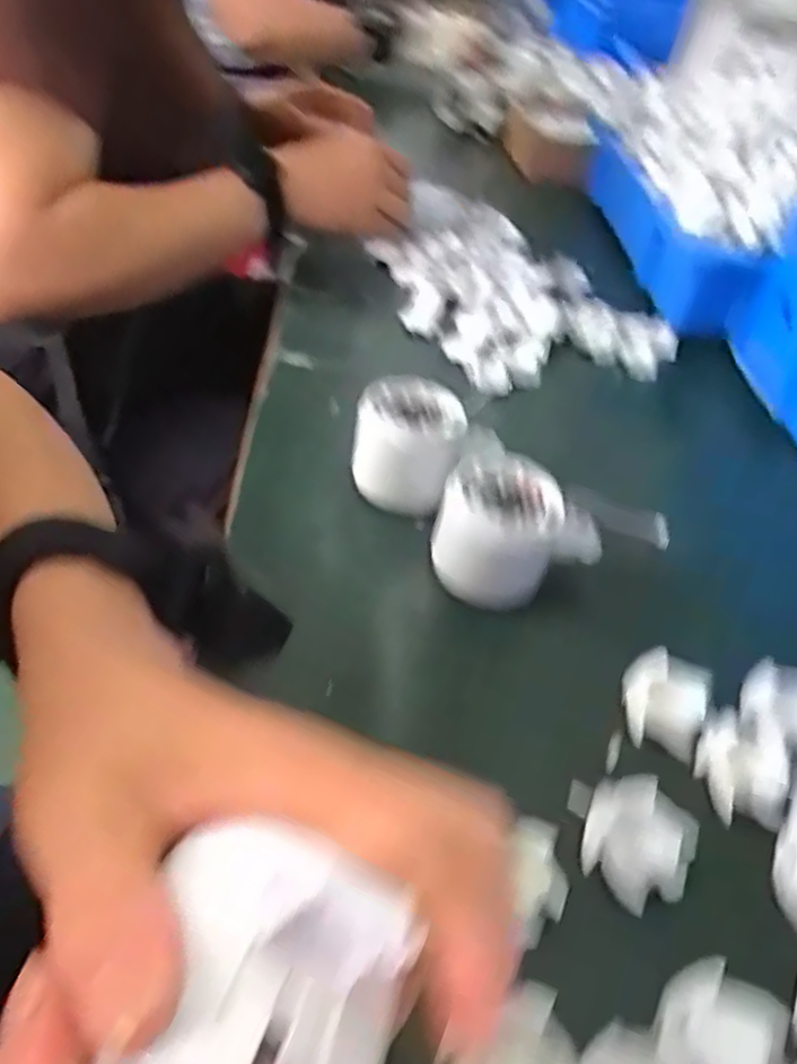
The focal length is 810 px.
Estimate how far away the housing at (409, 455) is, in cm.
45.1
